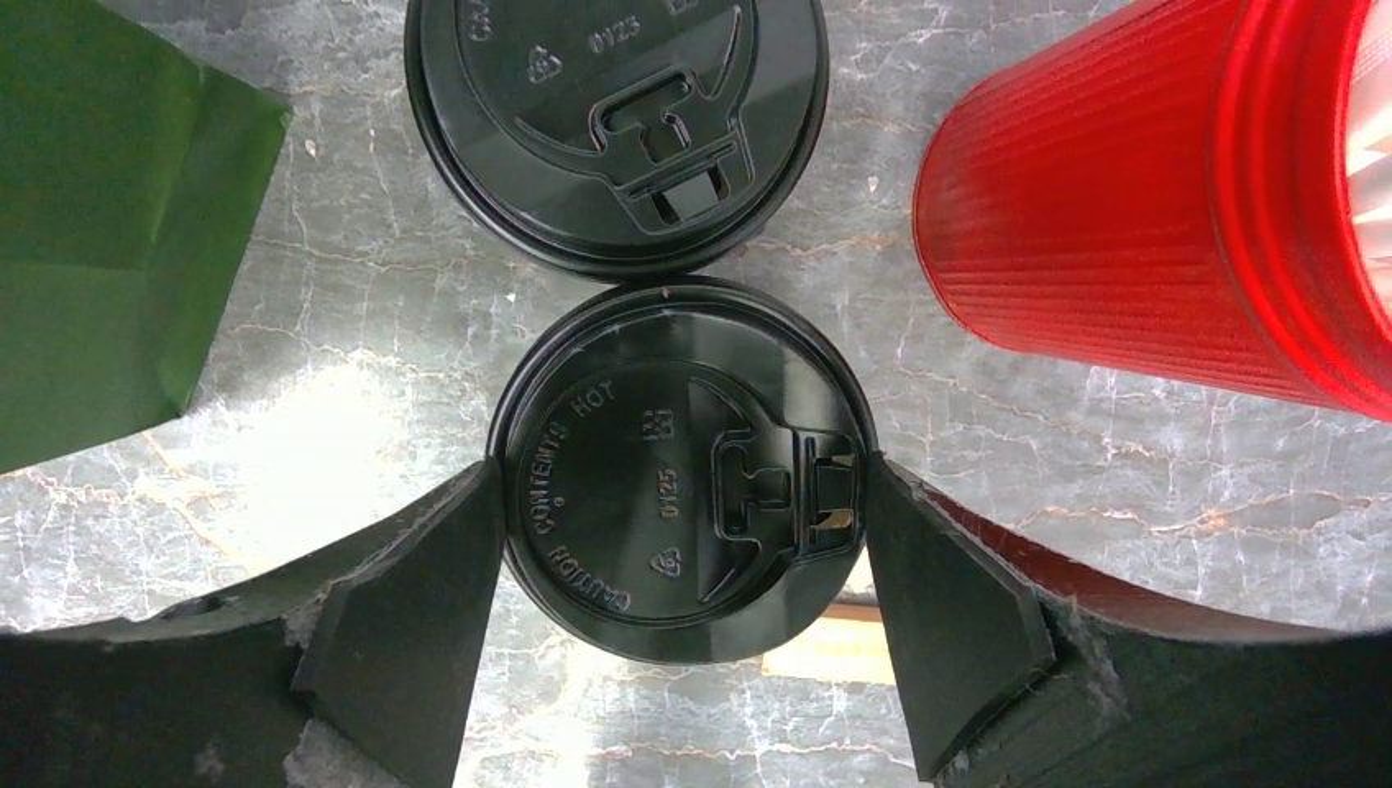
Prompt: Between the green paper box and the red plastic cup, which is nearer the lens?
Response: the red plastic cup

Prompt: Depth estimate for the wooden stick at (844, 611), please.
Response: approx. 26.8 cm

